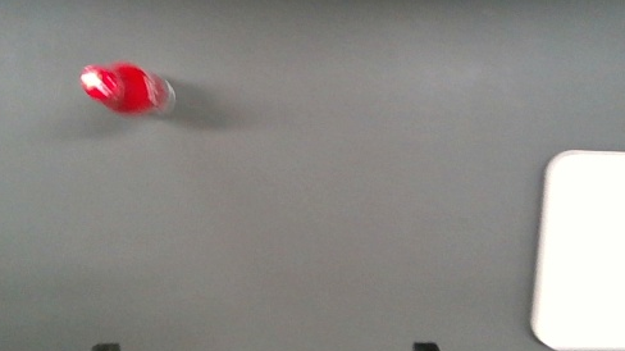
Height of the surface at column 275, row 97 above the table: 0 in
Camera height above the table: 24 in
